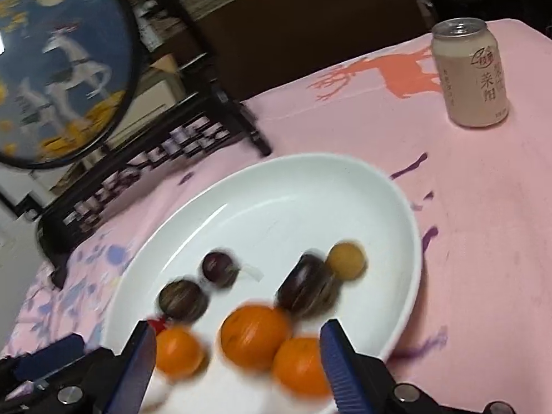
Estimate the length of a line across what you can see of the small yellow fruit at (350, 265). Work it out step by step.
Real span ≈ 2.7 cm
Opposite edges: (336, 244), (359, 278)
Span in the image = √((359 − 336)² + (278 − 244)²) = 41 px
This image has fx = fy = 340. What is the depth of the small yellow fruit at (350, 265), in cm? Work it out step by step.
Depth = focal length × real span / span in the image = 340 × 2.7 / 41 = 22.4 cm
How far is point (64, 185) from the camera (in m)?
1.374
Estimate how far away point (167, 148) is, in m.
0.462
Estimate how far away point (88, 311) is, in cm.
37.7
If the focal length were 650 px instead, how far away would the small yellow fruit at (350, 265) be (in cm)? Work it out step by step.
Depth = focal length × real span / span in the image = 650 × 2.7 / 41 = 42.8 cm
